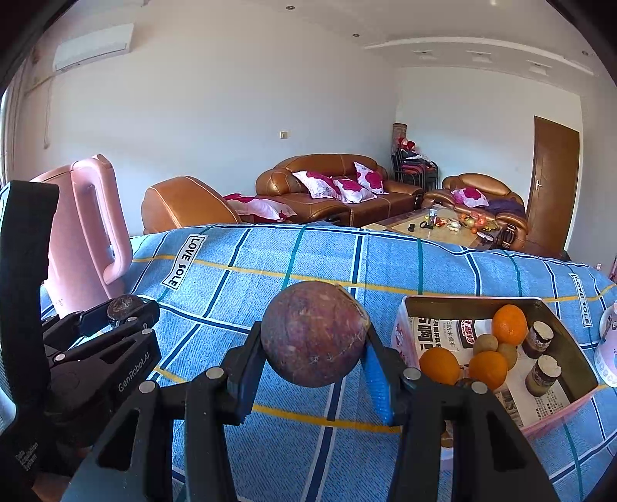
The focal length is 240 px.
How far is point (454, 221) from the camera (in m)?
1.60
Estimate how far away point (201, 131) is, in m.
1.80
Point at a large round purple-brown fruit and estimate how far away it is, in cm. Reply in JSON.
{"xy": [313, 324], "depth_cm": 9.4}
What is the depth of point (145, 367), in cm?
8.8
